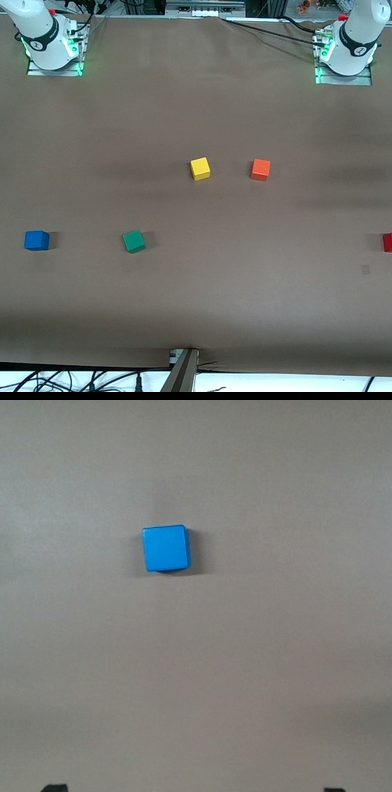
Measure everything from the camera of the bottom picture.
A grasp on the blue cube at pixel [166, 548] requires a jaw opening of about 2.1 in.
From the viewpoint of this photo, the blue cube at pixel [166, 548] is 19.3 in away.
